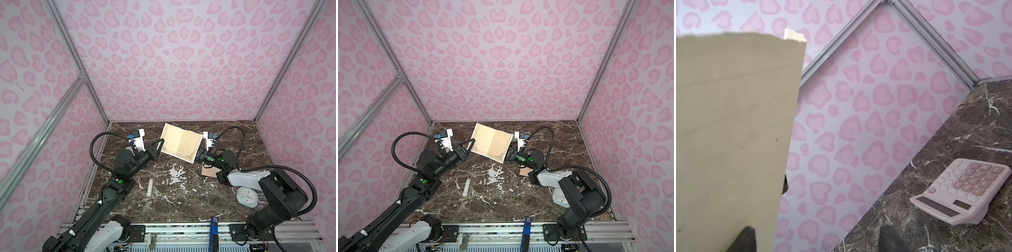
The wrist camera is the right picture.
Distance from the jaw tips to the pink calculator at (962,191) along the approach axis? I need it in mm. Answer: 212
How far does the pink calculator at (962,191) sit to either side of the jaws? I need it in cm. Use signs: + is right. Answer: +26.5
